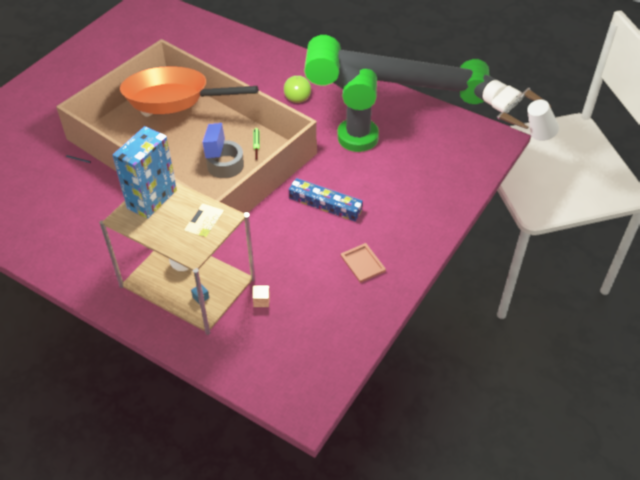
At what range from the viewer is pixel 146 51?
2371mm

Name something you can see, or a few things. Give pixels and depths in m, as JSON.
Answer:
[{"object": "tray", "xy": [363, 262], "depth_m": 1.993}, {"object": "card", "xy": [204, 220], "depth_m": 1.775}]

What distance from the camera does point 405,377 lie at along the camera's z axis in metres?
2.52

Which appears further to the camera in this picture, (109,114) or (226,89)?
(109,114)

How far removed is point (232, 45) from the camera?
8.494ft

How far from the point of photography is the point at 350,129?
7.330ft

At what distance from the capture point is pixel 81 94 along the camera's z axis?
7.375 ft

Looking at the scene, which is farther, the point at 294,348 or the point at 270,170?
the point at 270,170

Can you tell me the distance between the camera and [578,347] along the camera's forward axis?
2.59 meters

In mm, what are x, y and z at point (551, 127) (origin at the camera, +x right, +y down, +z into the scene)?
(626, -304, 2165)

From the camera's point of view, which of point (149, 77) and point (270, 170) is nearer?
point (270, 170)

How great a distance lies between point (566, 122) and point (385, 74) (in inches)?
30.40

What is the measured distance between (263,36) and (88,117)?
2.142 ft

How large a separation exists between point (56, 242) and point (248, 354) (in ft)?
2.00

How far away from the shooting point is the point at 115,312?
1900mm

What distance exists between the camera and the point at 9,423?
2.42 m

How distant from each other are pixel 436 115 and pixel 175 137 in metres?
0.76

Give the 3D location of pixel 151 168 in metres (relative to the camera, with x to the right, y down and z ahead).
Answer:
(-0.360, -0.153, 1.711)
